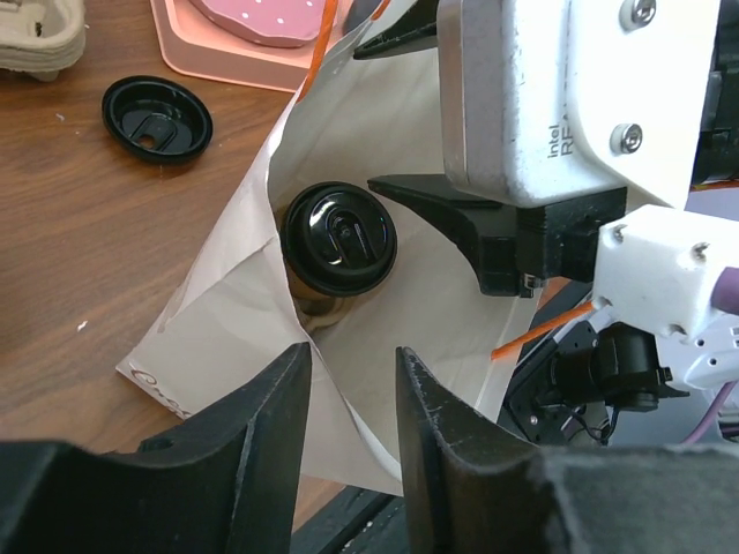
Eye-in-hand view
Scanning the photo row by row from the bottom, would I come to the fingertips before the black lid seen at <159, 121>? yes
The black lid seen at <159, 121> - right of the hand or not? no
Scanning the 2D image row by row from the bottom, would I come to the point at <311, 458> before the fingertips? yes
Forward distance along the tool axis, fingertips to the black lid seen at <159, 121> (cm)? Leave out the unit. 30.3
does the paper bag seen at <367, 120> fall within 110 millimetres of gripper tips no
